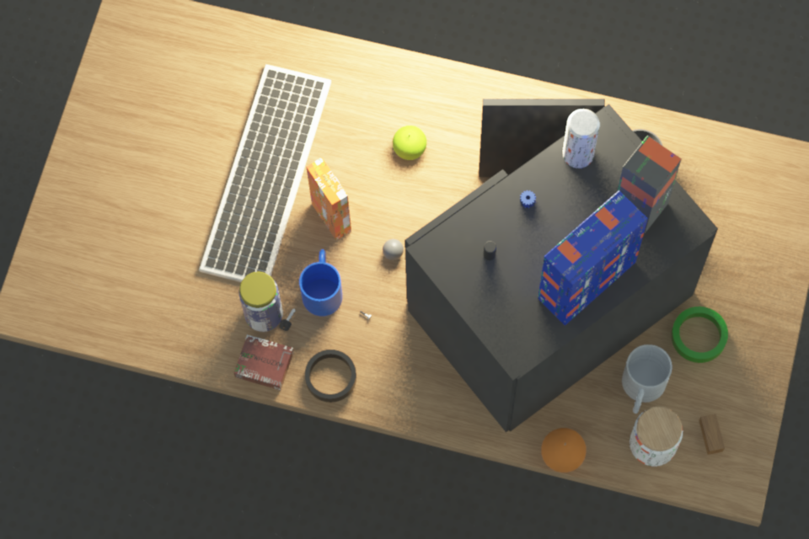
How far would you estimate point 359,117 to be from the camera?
3.831 metres

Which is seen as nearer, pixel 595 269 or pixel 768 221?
pixel 595 269

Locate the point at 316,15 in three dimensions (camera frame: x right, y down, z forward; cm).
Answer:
(-20.9, -60.3, 477.0)

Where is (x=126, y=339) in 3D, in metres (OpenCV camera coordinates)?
(-0.509, 0.129, 3.684)

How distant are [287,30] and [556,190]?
75.2 cm

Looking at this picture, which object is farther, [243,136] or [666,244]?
[243,136]

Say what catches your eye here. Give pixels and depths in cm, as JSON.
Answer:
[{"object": "block", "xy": [711, 434], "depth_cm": 358.4}, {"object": "mug", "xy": [646, 374], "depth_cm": 364.6}]

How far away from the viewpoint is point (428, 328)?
363.4 cm

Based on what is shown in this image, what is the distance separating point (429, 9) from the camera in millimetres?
4772

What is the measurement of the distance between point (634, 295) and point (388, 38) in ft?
5.104

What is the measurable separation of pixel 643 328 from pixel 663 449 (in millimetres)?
259

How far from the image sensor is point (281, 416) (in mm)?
4434

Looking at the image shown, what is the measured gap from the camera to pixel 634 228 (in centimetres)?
318.2

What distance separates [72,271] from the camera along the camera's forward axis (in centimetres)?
373.1

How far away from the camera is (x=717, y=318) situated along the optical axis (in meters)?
3.660

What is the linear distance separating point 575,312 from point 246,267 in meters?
0.698

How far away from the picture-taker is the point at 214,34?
389.4 centimetres
